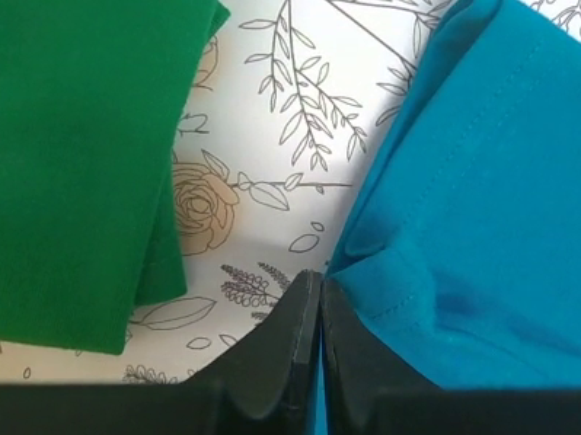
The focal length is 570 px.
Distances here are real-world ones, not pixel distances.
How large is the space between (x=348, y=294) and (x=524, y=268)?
0.054 metres

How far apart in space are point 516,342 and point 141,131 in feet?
0.422

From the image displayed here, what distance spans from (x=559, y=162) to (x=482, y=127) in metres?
0.026

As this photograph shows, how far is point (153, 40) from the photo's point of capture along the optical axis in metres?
0.127

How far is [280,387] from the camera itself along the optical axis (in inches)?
3.05

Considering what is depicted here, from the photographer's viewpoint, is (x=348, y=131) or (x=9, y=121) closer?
(x=9, y=121)

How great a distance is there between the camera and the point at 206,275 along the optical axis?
0.530ft

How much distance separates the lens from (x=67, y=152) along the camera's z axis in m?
0.130

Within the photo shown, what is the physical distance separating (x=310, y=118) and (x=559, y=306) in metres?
0.097

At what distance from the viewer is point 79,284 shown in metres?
0.141

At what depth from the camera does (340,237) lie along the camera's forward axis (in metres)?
0.163

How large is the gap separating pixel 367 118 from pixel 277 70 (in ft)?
0.091

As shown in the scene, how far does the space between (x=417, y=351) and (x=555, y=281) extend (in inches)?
1.86

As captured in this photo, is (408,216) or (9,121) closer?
(9,121)

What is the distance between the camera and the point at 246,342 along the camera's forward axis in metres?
0.098

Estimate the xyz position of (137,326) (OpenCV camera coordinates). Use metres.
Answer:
(-0.043, 0.031, 0.163)

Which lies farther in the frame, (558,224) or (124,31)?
(558,224)

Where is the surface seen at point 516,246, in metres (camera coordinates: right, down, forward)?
(0.067, 0.009, 0.165)

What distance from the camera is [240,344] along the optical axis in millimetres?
97

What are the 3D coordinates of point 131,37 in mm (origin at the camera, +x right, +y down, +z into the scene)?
(-34, -39, 126)

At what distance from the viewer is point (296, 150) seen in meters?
0.156
